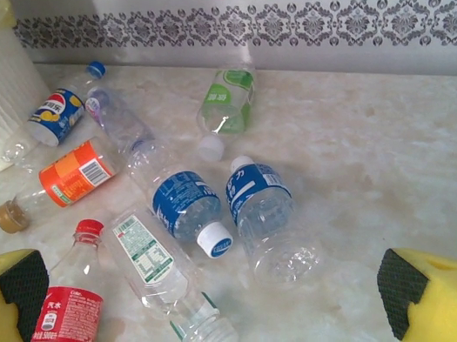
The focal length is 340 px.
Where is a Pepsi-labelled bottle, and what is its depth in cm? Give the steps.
Pixel: (55, 115)
Endpoints: (44, 104), (72, 128)
Size in the image = sqrt((72 - 44)^2 + (128 - 104)^2) = 37 px
Actual size ≈ 5.6 cm
Depth = focal length * actual size / size in the image = 340 * 5.6 / 37 = 51.5 cm
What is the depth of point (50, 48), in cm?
73.8
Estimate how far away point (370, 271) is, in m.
0.319
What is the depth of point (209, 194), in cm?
35.6
